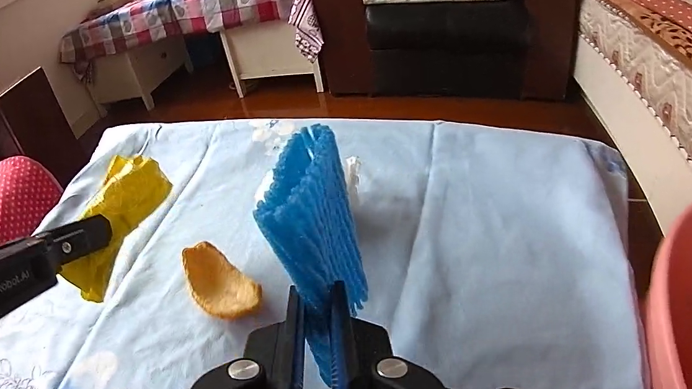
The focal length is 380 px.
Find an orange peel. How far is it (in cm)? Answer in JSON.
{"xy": [221, 281], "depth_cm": 23.7}
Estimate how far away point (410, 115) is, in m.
1.276
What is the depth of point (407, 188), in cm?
28.1
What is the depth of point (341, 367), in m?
0.081
